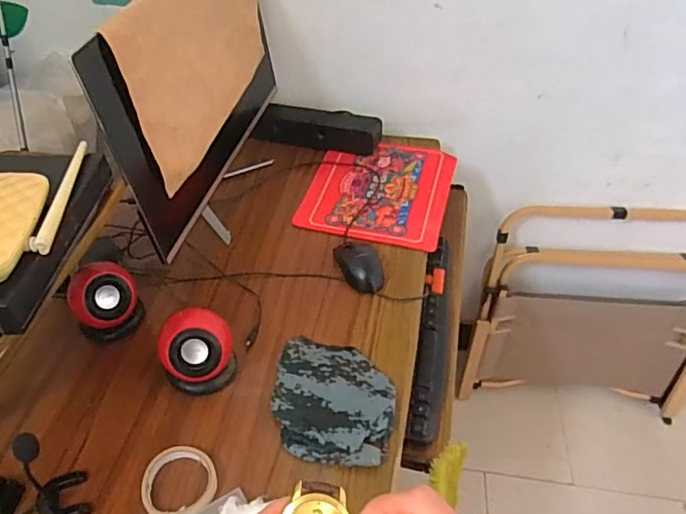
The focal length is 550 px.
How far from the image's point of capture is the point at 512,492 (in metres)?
1.37

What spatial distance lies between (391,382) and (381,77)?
67.4cm

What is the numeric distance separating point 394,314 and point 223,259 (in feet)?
1.00

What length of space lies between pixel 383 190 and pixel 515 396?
83.1cm

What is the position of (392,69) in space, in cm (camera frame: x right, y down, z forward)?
(8.8, -36.9, 115.6)

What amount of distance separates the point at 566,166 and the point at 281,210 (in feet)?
2.14

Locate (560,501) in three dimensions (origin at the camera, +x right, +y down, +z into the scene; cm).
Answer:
(50.2, 58.5, 135.1)

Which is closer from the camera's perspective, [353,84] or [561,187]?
[353,84]

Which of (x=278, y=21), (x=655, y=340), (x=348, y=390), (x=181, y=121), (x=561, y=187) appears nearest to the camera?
(x=348, y=390)

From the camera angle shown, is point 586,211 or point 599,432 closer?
point 586,211

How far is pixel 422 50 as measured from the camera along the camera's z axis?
1132mm

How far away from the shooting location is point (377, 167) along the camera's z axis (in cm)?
111.4

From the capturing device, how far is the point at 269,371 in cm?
75.3

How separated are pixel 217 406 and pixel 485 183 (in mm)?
870

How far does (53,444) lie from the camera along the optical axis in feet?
2.17

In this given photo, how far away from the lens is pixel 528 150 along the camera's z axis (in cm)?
127.4

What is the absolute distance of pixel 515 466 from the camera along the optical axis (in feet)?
4.91

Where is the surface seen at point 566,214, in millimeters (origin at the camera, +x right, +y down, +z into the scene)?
(497, -90, 1366)

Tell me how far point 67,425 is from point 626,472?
139.4 centimetres

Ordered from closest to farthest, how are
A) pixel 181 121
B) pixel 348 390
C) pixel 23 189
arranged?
pixel 23 189
pixel 348 390
pixel 181 121

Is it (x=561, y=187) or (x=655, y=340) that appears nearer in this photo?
(x=561, y=187)

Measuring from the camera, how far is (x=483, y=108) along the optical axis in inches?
48.11

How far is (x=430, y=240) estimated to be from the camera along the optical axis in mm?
974
